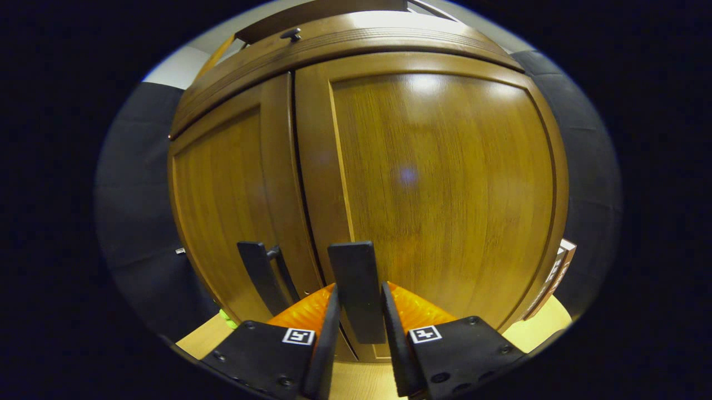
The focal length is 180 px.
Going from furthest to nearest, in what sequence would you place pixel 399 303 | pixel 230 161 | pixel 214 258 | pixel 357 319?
pixel 214 258 > pixel 230 161 > pixel 357 319 > pixel 399 303

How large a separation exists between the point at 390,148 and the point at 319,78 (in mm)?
94

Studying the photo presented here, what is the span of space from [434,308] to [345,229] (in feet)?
0.308

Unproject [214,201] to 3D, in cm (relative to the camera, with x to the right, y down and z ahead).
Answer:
(-16.8, -0.4, 16.1)

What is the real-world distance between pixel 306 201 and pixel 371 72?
0.448 ft

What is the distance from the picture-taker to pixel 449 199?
124 millimetres

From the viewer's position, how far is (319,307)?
9.6 cm

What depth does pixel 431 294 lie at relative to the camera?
0.483 feet

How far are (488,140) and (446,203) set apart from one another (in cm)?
7.1

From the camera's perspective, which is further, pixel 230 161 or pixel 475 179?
pixel 230 161

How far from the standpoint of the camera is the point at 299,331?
6.0cm

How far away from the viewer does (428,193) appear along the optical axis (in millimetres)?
126

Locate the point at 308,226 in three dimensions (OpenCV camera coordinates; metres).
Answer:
(-0.042, 0.022, 0.150)

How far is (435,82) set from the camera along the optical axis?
0.336 feet

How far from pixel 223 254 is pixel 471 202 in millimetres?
284

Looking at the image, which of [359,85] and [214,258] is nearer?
[359,85]

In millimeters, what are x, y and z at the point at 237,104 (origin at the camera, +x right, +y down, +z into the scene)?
(-128, -122, 129)

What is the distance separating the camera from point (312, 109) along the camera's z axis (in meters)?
0.121

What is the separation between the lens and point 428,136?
11.6cm

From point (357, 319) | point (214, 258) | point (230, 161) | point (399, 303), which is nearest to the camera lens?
point (399, 303)

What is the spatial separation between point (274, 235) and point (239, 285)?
0.443 feet

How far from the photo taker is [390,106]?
0.376ft

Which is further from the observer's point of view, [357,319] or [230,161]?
[230,161]
